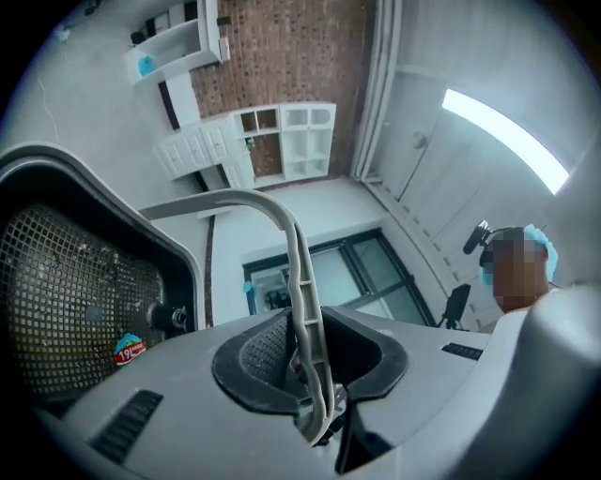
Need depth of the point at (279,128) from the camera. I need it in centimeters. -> 134.1
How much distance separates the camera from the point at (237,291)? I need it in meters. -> 1.436
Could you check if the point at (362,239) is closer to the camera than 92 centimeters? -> Nope
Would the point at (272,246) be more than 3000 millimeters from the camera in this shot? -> Nope
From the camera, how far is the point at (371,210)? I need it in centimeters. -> 205.4
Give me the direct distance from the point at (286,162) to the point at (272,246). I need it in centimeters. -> 109.1
